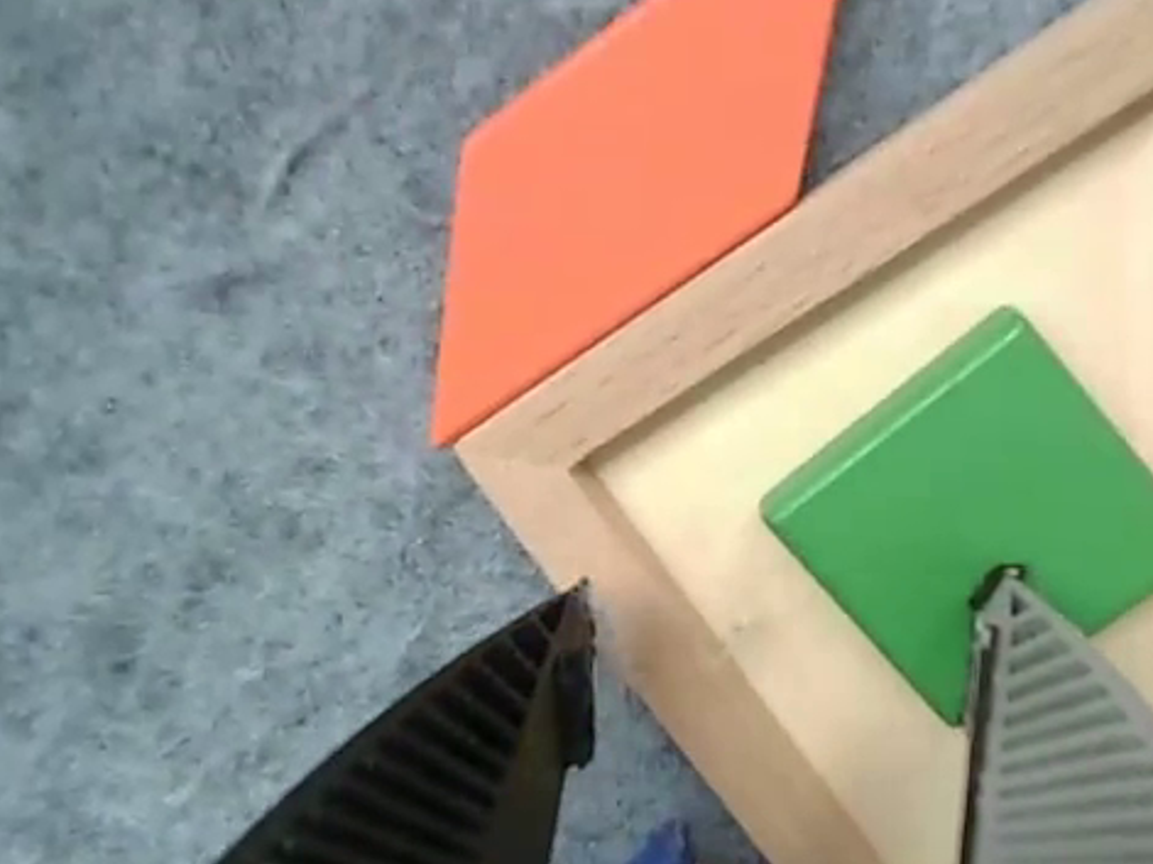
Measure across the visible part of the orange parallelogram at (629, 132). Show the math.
Actual span ≈ 2.5 cm
Opposite edges: (570, 55), (724, 255)
Span in the image = √((724 − 570)² + (255 − 55)²) = 252 px
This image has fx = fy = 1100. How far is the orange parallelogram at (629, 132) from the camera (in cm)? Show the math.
Depth = focal length × actual span / span in the image = 1100 × 2.5 / 252 = 10.9 cm
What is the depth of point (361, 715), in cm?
14.6
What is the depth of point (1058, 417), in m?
0.115
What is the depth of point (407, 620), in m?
0.141
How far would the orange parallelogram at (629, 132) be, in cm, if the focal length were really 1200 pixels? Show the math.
Depth = focal length × actual span / span in the image = 1200 × 2.5 / 252 = 11.9 cm
